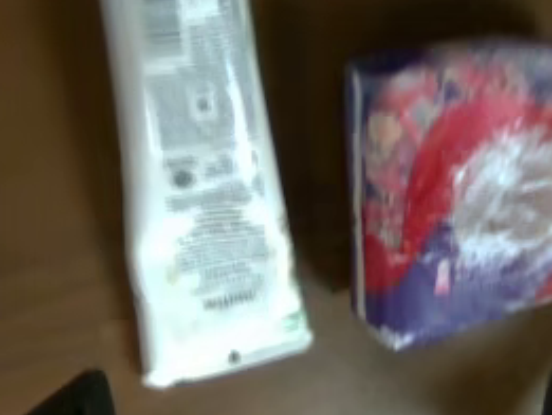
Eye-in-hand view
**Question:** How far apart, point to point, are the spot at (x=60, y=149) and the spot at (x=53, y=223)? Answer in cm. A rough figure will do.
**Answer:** 3

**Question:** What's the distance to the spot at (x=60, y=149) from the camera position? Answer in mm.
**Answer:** 279

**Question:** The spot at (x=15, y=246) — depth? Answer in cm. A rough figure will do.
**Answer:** 28

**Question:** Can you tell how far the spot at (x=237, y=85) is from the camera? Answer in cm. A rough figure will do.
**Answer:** 25

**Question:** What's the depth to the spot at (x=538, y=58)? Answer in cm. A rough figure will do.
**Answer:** 28

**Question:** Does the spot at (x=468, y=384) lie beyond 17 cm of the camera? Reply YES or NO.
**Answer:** YES

